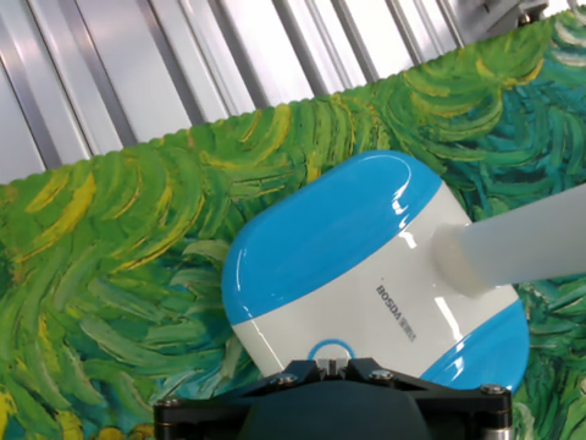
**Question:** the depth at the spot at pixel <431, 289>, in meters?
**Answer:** About 0.306 m.

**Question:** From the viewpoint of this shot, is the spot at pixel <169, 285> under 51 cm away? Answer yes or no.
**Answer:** yes

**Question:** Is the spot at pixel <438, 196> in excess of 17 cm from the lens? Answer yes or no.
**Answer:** yes

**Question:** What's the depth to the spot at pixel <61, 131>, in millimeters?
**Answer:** The depth is 304 mm.

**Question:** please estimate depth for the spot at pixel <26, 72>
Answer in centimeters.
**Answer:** About 30.5 cm from the camera.

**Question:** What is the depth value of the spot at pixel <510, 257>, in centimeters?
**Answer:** Somewhere near 26.0 cm.

